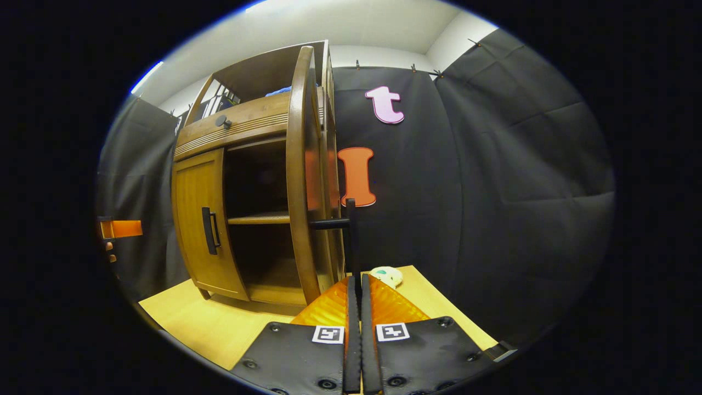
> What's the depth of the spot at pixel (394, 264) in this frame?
From the lens, the spot at pixel (394, 264) is about 34.4in away.
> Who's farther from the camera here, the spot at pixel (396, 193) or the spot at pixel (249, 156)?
Of the spot at pixel (396, 193) and the spot at pixel (249, 156), the one with the larger depth is the spot at pixel (396, 193).
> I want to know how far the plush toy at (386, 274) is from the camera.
Relative to the camera, the plush toy at (386, 274) sits at a depth of 24.7in.
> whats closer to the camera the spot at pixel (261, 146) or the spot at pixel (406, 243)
Of the spot at pixel (261, 146) and the spot at pixel (406, 243), the lower depth value goes to the spot at pixel (261, 146).
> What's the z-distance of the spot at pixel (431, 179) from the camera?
Seen from the camera, the spot at pixel (431, 179) lies at a depth of 33.6in.
